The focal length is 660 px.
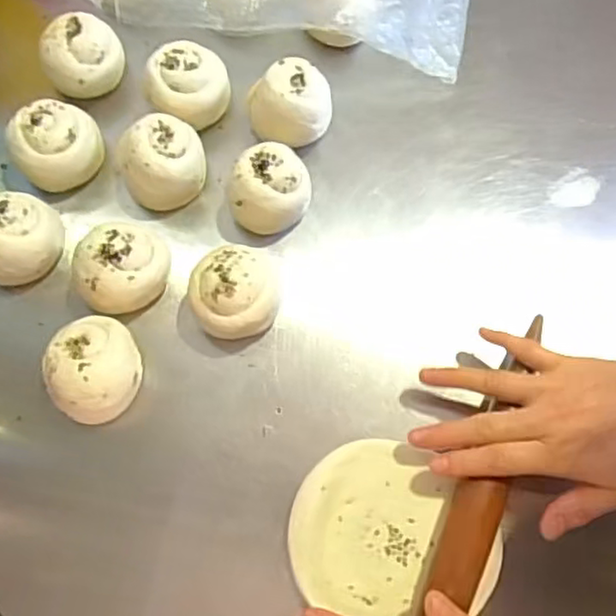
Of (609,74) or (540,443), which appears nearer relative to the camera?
(540,443)

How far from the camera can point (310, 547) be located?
0.43 meters

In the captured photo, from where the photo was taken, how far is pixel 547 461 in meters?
0.40

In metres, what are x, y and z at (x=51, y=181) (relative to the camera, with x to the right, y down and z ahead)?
(-0.195, -0.097, 0.507)

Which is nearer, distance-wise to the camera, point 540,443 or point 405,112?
point 540,443

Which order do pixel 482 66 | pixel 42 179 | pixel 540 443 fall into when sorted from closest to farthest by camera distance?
1. pixel 540 443
2. pixel 42 179
3. pixel 482 66

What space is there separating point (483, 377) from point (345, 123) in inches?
9.37

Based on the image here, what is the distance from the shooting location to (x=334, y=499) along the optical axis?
1.432 ft

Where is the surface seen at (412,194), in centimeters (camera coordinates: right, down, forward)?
(8.6, -9.3, 54.0)

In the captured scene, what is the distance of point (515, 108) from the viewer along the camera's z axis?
540mm

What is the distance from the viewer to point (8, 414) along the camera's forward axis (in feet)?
2.19

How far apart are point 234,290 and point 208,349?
72 millimetres

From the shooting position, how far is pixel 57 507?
63.9 cm

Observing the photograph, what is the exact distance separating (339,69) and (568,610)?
0.46 m

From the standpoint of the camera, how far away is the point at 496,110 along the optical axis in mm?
541

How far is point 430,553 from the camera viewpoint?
425mm

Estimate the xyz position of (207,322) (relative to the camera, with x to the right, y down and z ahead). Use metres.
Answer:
(-0.069, 0.010, 0.457)

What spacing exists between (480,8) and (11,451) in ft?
1.94

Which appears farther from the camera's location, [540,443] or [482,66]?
[482,66]

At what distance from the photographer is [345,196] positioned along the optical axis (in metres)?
0.54

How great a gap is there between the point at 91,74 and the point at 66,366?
240mm

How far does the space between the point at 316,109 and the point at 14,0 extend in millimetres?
317

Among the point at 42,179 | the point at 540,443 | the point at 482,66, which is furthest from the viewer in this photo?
the point at 482,66
